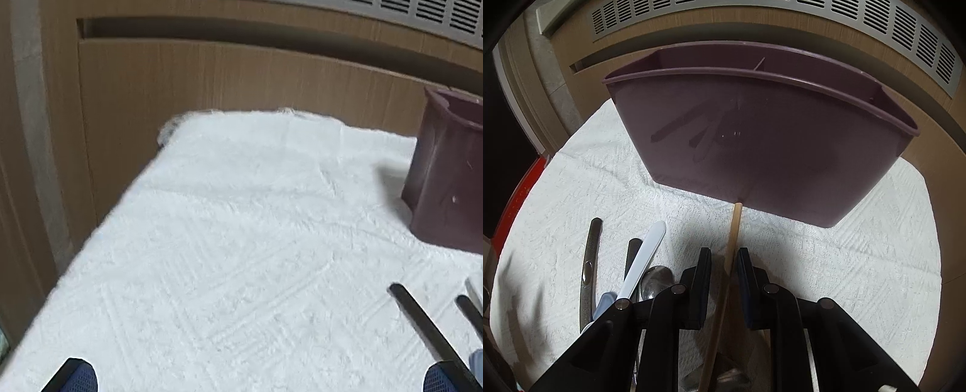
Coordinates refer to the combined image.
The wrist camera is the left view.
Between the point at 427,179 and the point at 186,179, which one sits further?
the point at 186,179

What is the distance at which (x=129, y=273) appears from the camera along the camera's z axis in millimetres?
230

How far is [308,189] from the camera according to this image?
0.33 meters

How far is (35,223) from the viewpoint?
499 mm

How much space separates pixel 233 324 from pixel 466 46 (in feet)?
1.19

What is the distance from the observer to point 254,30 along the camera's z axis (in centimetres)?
39.6

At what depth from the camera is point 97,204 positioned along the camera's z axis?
0.56 meters

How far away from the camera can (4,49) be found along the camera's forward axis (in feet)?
1.21

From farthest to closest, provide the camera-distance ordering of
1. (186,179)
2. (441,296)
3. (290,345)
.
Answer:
(186,179) > (441,296) > (290,345)

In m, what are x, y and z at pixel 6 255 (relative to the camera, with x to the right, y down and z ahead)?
(-0.339, 0.076, 0.478)

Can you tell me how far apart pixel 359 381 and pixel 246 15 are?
0.36 metres

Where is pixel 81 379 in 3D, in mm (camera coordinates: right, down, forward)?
(-46, 50, 93)

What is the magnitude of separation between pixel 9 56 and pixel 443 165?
18.15 inches

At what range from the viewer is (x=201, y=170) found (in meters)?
0.34

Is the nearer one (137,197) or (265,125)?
(137,197)

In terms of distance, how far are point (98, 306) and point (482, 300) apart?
25.3 centimetres

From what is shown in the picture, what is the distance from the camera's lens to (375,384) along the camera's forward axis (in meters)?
0.17
